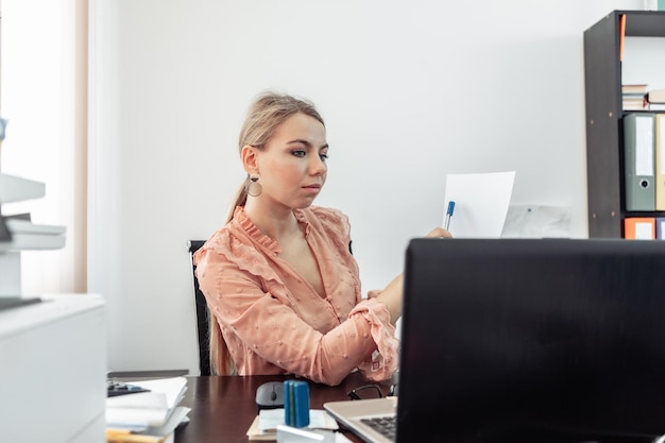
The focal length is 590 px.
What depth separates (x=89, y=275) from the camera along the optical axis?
6.93 feet

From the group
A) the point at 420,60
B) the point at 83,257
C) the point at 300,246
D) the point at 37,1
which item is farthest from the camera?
the point at 420,60

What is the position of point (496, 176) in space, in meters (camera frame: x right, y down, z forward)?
(0.57, -0.15, 2.05)

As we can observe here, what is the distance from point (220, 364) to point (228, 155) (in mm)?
1175

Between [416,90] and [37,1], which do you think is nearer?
[37,1]

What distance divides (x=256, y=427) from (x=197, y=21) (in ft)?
6.60

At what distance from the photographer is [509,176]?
1964mm

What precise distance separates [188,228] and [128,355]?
0.57 meters

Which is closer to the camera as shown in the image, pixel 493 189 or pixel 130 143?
pixel 493 189

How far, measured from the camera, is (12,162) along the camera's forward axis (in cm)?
165

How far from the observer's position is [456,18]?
2580 millimetres

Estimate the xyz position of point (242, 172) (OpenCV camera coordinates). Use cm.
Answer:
(-38, -21, 248)

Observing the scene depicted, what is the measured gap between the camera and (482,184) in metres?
2.12

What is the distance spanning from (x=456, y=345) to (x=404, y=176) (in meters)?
2.03

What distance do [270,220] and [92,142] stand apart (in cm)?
103

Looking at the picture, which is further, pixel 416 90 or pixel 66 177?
pixel 416 90

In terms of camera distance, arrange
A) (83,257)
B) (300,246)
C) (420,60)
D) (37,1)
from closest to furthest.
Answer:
1. (300,246)
2. (37,1)
3. (83,257)
4. (420,60)

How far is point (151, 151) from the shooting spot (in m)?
2.43

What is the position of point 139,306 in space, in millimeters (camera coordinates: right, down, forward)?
(-790, 348, 2418)

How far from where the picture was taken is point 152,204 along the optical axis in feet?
7.97

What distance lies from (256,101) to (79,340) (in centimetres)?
97

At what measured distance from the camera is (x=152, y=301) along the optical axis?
2.43 metres

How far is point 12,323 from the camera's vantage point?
0.55 m
